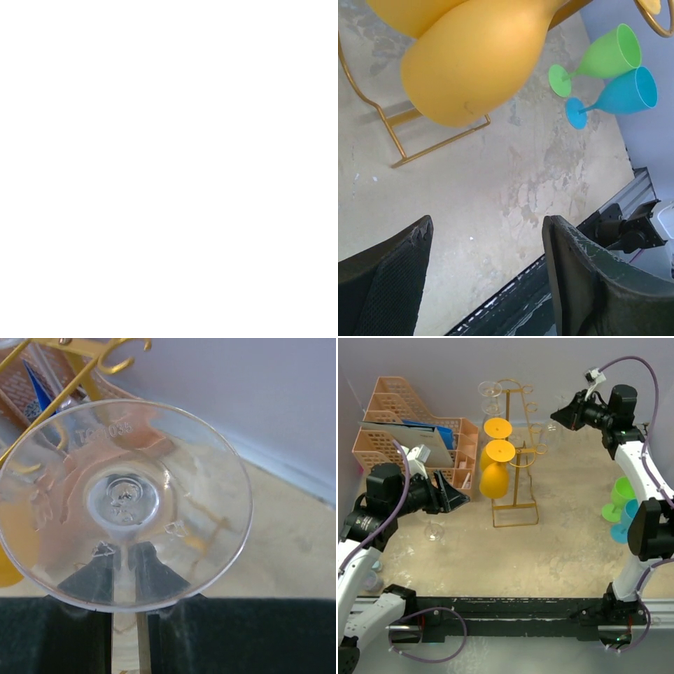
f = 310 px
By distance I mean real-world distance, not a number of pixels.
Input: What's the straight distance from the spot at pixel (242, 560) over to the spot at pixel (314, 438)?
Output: 18.6 centimeters
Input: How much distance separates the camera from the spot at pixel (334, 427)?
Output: 38.4 centimeters
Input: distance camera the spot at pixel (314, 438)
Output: 42.1 centimeters
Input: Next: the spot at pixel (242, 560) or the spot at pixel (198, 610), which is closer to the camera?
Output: the spot at pixel (198, 610)
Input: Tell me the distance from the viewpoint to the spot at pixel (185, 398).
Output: 54.9 centimeters
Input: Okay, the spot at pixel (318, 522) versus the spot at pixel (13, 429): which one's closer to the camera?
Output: the spot at pixel (318, 522)
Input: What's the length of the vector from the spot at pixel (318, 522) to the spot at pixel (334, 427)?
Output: 13.0 centimeters
